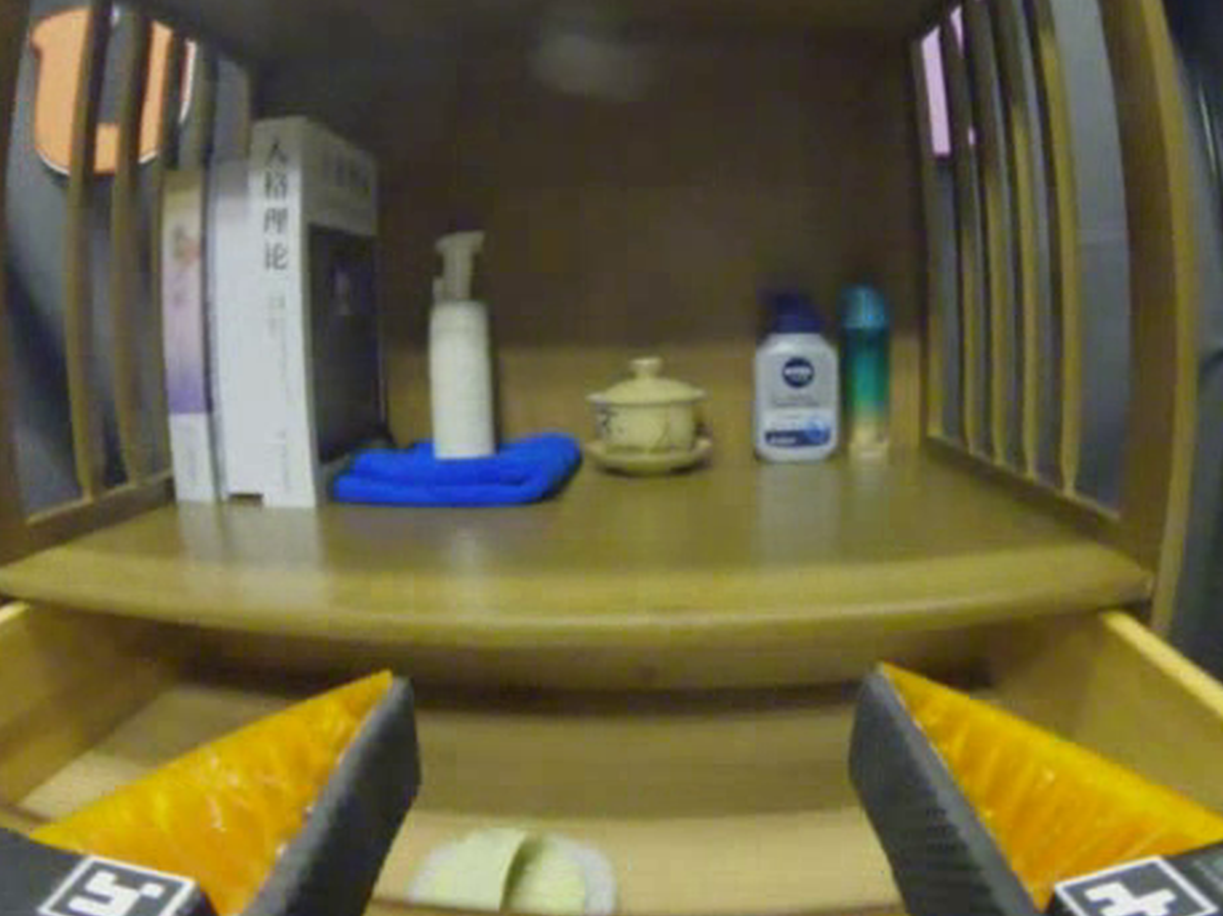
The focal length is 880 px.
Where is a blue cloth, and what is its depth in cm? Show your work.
Location: (420, 479)
Opposite edges: (334, 486), (579, 464)
Size in pixels = sqrt((579 - 334)^2 + (486 - 464)^2) = 246 px
Actual size ≈ 15.8 cm
Distance = focal length * actual size / size in pixels = 880 * 15.8 / 246 = 56.5 cm
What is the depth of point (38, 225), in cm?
100.8
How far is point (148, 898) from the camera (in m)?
0.062
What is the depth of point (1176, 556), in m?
0.303
